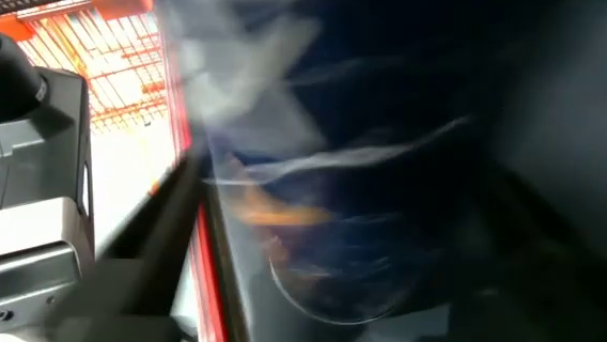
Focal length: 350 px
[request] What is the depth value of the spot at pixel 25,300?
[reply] 28.4 cm
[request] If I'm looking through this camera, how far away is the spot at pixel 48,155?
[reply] 36.3 cm
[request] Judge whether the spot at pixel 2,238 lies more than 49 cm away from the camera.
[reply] no
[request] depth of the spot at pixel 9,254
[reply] 28.3 cm
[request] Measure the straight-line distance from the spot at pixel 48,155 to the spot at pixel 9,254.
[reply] 11.8 cm
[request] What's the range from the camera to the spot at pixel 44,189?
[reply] 33.5 cm
